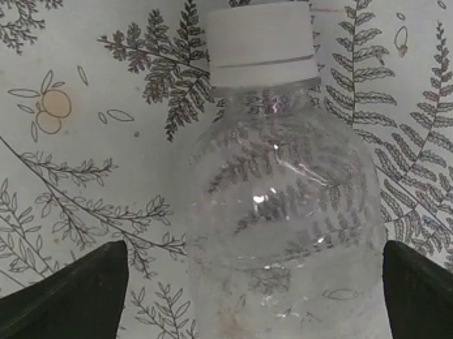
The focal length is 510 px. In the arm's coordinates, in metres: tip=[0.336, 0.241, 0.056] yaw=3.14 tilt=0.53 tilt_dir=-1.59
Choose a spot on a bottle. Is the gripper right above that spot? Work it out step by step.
Bottle: pixel (286, 240)
Going straight down, the gripper lands at: (255, 209)
Gap right in the image ≈ 0.011 m
Gap up in the image ≈ -0.012 m
Image right, in the arm's axes = (cos(yaw), sin(yaw)) = (cos(3.14), sin(3.14)) = (-1.000, 0.002)
Image up, in the arm's axes = (-sin(yaw), cos(yaw)) = (-0.002, -1.000)
Move = gap right · image right + gap up · image up = 0.011 · (-1.000, 0.002) + (-0.012) · (-0.002, -1.000) = (-0.011, 0.012) m
Goal = tip + move = (0.336, 0.241) + (-0.011, 0.012) = (0.325, 0.253) m
Distance to move = √((-0.011)² + 0.012²) = 0.016 m
Lined up (within 0.02 m)? 0.016 < 0.02, so yes
